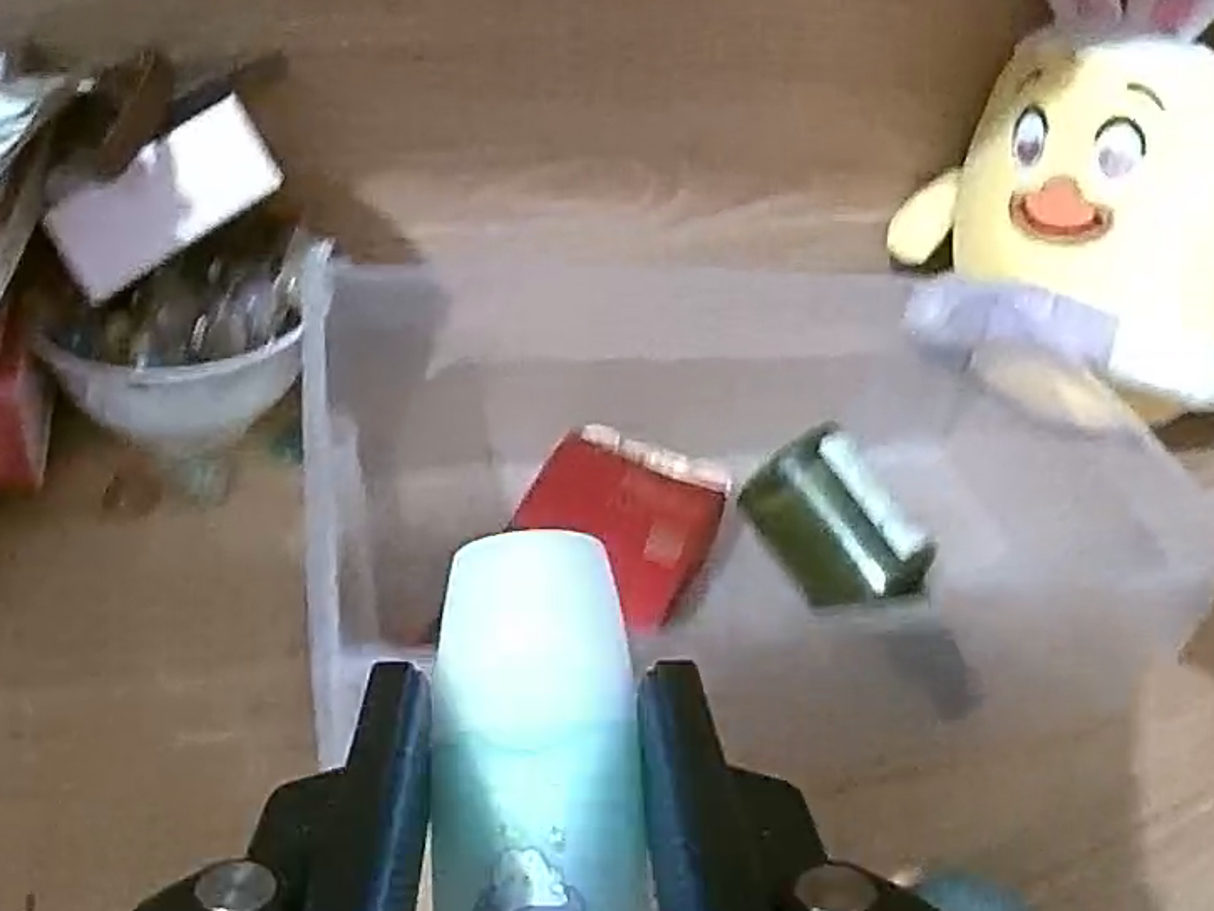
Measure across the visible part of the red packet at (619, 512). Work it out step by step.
Real size ≈ 5.7 cm
Edge pixels: (545, 465), (702, 565)
Size in pixels = √((702 − 545)² + (565 − 465)²) = 186 px
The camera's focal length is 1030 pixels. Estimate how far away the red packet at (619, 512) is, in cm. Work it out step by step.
Depth = focal length × real size / size in pixels = 1030 × 5.7 / 186 = 31.6 cm
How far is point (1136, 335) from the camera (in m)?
0.338
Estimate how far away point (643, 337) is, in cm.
34.2
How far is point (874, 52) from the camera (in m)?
0.423
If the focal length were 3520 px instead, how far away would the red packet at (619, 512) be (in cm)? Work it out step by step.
Depth = focal length × real size / size in pixels = 3520 × 5.7 / 186 = 107.9 cm
